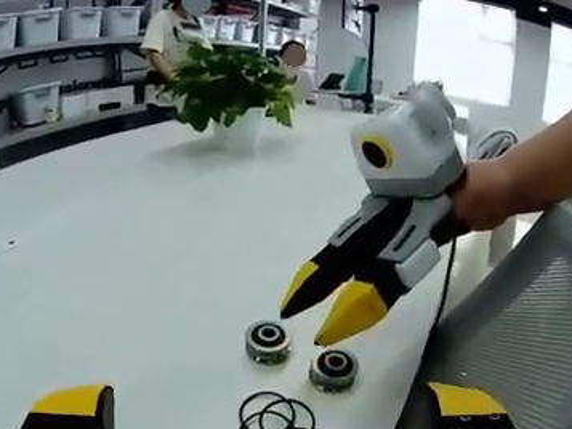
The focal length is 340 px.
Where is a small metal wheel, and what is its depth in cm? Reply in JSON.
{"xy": [268, 346], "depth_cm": 29.4}
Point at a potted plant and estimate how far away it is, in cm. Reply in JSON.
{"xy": [229, 87], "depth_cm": 80.3}
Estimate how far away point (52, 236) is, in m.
0.467
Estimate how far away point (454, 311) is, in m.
0.336
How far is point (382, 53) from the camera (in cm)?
484.0
